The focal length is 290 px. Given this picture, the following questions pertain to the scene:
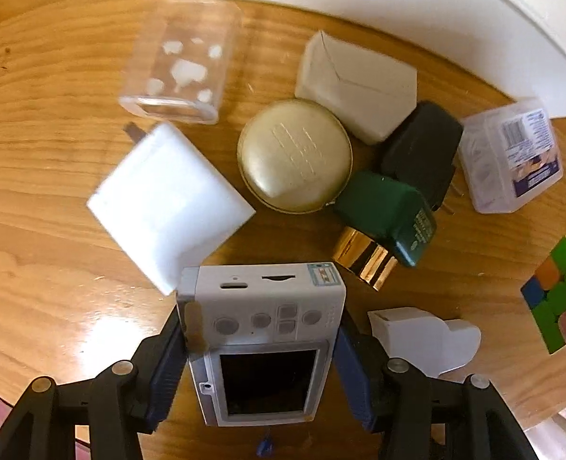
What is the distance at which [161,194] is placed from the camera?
0.10 meters

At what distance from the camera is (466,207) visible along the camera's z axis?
15.4cm

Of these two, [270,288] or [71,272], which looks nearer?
[270,288]

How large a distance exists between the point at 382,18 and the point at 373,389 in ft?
0.56

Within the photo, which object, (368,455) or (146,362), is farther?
(368,455)

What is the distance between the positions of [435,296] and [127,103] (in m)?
0.19

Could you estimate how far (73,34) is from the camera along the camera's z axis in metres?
0.12

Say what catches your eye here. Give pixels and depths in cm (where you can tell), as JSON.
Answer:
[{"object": "gold round case", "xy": [295, 154], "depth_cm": 12.3}, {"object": "clear plastic box", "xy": [180, 59]}, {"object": "white charger", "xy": [168, 198], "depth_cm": 10.5}, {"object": "white box", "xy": [356, 83], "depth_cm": 11.8}, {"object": "black adapter", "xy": [422, 150], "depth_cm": 12.3}, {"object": "labelled plastic box", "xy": [511, 154]}]

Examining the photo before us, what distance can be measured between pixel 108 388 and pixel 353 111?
0.14 metres

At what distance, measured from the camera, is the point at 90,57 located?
12.2 cm

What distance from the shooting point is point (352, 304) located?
149 mm

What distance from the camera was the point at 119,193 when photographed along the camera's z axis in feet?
0.34

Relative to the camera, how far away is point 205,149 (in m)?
0.13

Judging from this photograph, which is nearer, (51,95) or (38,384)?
(38,384)

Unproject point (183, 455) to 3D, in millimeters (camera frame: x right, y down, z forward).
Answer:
(-63, 153, 145)

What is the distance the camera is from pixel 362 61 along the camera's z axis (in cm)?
11.6

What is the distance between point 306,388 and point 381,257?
0.204ft

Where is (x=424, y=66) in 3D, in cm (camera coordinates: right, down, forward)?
(8.9, -10.0, 14.5)
